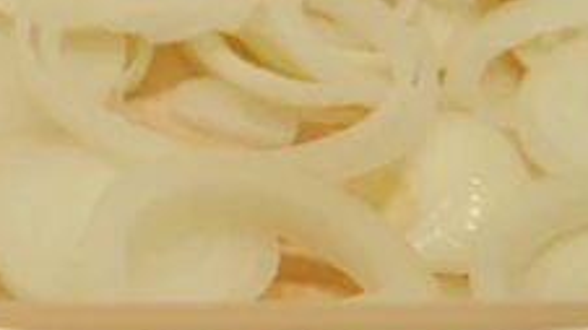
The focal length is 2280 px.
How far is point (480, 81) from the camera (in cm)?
44.3
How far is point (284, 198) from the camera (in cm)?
39.2
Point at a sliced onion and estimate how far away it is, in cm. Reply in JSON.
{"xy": [308, 157], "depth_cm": 40.9}
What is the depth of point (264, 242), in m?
0.398
